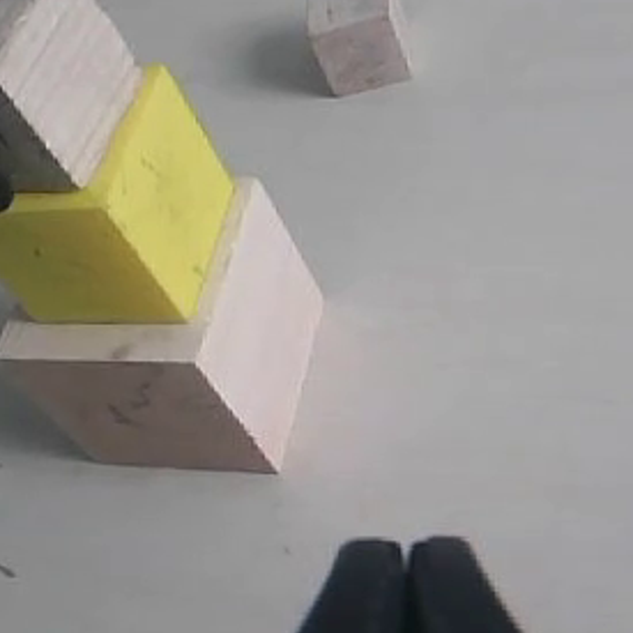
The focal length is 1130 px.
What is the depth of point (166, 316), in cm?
38.0
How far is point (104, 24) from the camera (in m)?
0.344
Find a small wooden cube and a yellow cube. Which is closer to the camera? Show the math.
Small wooden cube: pixel (357, 24), depth ≈ 51.5 cm
Yellow cube: pixel (116, 249), depth ≈ 35.2 cm
Depths: 35.2 < 51.5
Closer to the camera: yellow cube
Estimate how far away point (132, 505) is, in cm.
44.3
